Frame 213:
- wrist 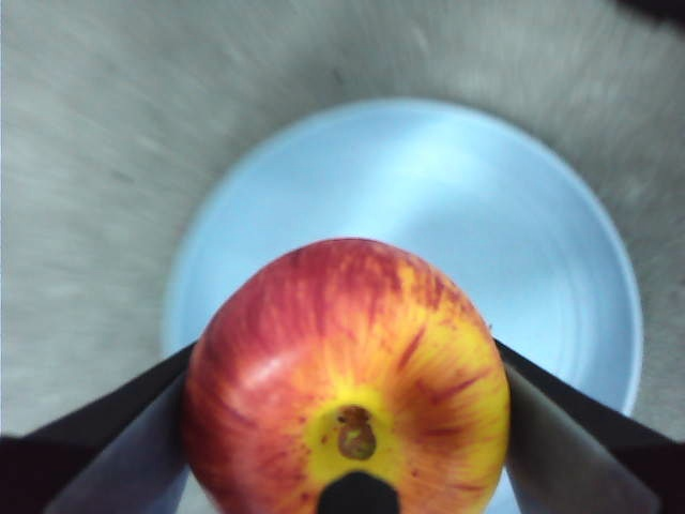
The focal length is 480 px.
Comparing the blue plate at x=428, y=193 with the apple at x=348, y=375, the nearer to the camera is the apple.
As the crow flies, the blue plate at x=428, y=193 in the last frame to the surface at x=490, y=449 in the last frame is 0.158m.
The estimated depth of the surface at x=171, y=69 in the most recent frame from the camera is 0.254m.
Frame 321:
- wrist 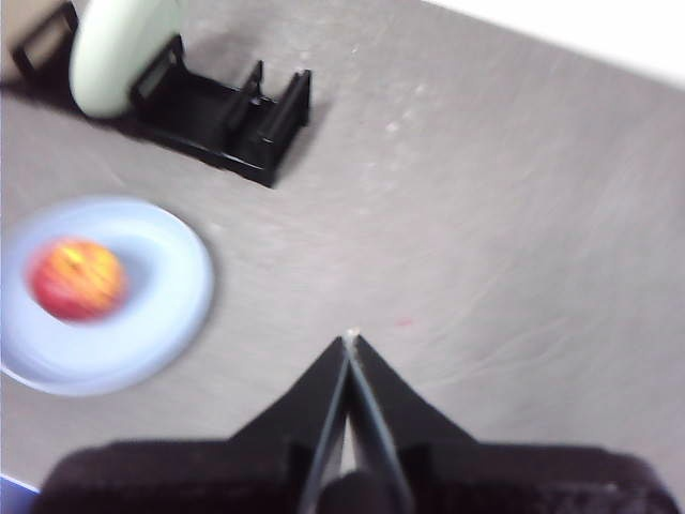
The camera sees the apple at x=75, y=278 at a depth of 0.402m.
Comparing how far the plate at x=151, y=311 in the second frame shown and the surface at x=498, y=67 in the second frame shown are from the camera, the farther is the surface at x=498, y=67 in the second frame shown.
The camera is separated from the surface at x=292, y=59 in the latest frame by 0.672m.
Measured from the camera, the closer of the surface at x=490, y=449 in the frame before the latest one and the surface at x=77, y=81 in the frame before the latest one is the surface at x=490, y=449 in the frame before the latest one.
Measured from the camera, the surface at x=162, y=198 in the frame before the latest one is 0.249m away.
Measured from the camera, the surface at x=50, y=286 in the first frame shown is 0.251m away.
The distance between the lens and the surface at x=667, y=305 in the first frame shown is 0.223m.
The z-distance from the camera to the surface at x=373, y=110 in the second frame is 0.644m.
